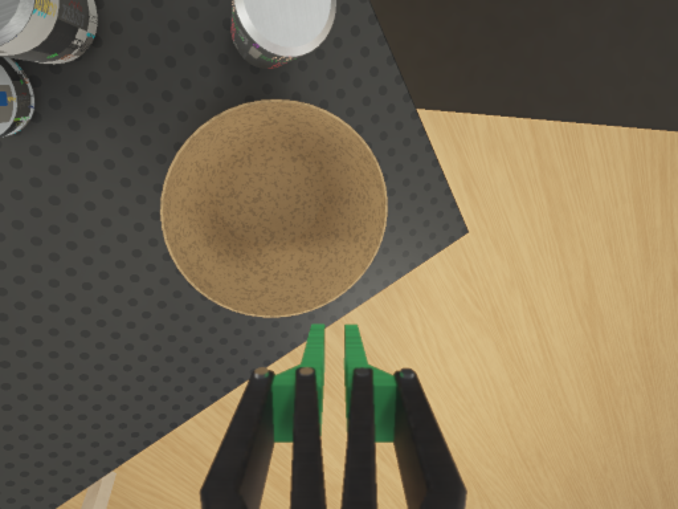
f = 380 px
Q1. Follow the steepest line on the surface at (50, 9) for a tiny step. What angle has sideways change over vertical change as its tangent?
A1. 0°

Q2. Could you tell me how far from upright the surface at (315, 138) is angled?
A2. 31°

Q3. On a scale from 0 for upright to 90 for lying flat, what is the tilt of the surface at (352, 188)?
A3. 26°

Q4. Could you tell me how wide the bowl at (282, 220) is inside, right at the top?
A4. 164 mm

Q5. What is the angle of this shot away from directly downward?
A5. 27°

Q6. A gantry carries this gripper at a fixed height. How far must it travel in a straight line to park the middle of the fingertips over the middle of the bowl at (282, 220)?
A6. 20 mm

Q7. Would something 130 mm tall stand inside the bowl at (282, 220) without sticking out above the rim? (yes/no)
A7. No

